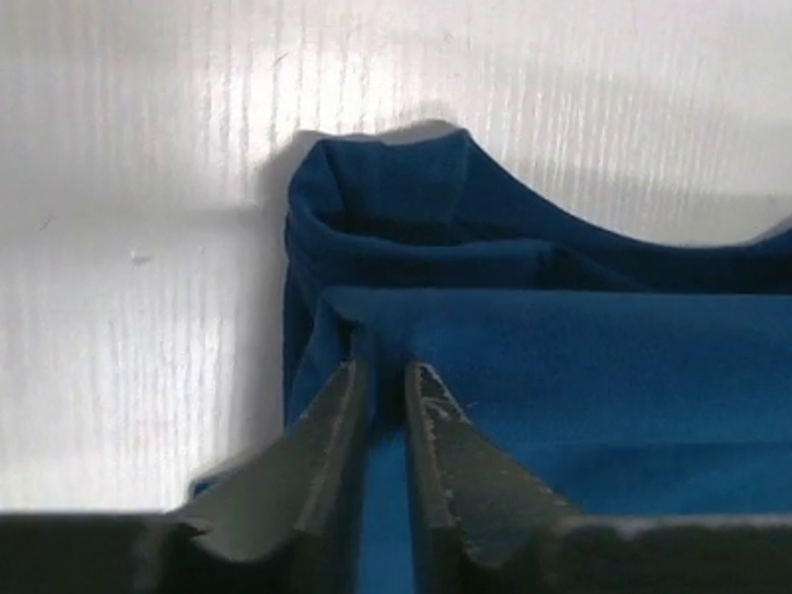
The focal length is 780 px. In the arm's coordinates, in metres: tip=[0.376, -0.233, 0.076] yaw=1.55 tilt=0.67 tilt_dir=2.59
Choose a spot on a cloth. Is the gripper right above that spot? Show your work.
Cloth: pixel (644, 377)
Spot straight below the gripper: (352, 346)
Gap right in the image ≈ 0.070 m
Gap up in the image ≈ -0.016 m
Image right, in the arm's axes = (cos(yaw), sin(yaw)) = (cos(1.55), sin(1.55)) = (0.021, 1.000)
Image up, in the arm's axes = (-sin(yaw), cos(yaw)) = (-1.000, 0.021)
Move = gap right × image right + gap up × image up = 0.070 × (0.021, 1.000) + (-0.016) × (-1.000, 0.021) = (0.017, 0.070) m
Target = tip + move = (0.376, -0.233) + (0.017, 0.070) = (0.393, -0.163) m
Distance to move = √(0.017² + 0.070²) = 0.072 m
Lined up (within 0.02 m)? 0.072 ≥ 0.02, so no
